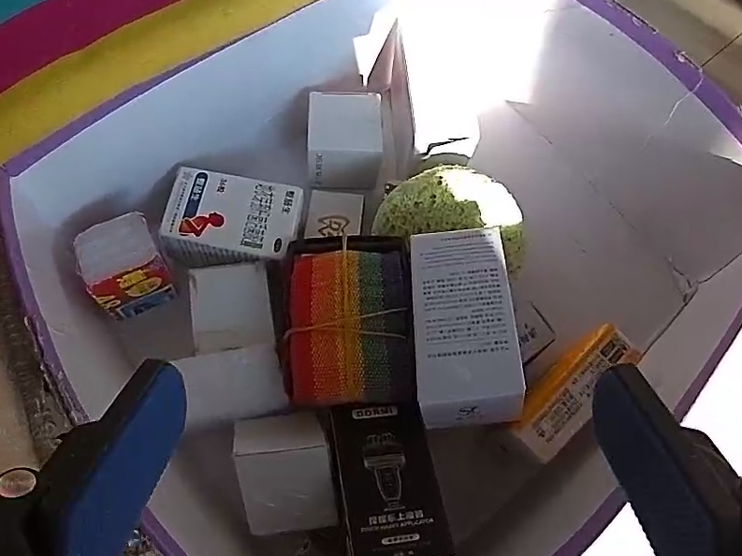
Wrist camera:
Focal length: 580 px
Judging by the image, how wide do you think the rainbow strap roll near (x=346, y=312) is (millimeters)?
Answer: Just about 51 millimeters.
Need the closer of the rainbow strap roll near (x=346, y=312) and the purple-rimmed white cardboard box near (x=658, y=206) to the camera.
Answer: The rainbow strap roll, I think.
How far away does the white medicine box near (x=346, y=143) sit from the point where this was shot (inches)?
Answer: Looks like 11.9 inches.
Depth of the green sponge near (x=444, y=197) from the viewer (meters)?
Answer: Somewhere near 0.275 meters.
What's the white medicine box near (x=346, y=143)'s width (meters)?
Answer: Close to 0.040 meters.
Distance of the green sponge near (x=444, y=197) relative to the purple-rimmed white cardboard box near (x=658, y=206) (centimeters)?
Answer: About 14.4 centimeters, straight-line.
